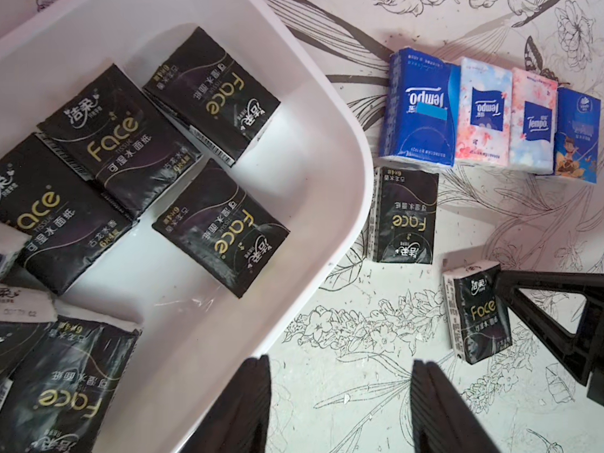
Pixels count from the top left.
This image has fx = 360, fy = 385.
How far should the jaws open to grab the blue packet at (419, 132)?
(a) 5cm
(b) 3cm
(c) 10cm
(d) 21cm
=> (a)
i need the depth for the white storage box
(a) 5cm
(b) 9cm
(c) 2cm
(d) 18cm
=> (d)
